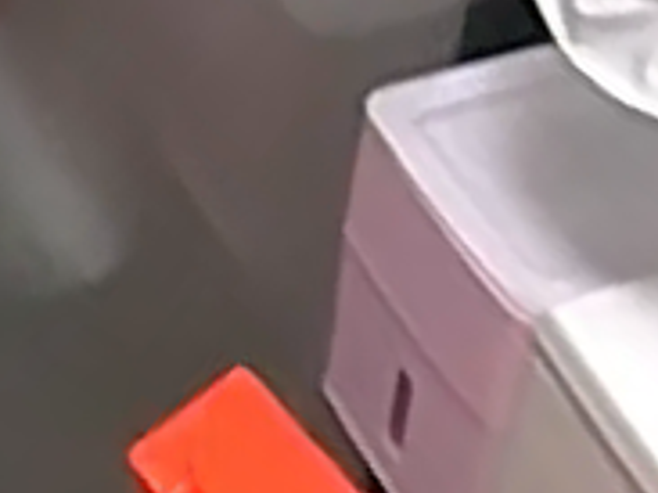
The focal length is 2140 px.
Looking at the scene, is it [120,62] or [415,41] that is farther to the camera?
[120,62]

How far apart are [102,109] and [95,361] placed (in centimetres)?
16.4

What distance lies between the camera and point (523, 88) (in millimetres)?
1062

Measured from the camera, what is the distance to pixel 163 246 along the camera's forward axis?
1.355 metres

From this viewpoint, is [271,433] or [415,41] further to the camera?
[415,41]

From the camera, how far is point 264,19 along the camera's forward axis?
1.271 m

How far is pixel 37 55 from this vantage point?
1358 mm

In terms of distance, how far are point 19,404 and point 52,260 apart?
98 mm

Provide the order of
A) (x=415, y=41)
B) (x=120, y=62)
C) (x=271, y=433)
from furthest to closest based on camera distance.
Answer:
(x=120, y=62) → (x=415, y=41) → (x=271, y=433)

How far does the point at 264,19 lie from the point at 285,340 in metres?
0.193

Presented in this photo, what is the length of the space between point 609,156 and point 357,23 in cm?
23.8

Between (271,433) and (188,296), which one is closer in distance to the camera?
(271,433)

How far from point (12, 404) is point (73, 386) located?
0.046m

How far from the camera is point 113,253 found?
1374 mm

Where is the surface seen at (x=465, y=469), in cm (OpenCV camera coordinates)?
(6.9, 11.3, 110.0)

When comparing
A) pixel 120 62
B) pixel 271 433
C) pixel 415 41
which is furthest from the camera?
pixel 120 62

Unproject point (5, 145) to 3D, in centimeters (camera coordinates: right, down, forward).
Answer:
(-21.2, -6.6, 138.9)

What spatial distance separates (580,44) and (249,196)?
0.429 m

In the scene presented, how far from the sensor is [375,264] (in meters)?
1.100

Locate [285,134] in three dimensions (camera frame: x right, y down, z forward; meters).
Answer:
(-0.026, -0.067, 1.276)

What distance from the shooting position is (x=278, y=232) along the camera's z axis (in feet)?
4.254

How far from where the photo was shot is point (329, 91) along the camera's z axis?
4.090ft

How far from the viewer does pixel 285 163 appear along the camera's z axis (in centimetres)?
127.9
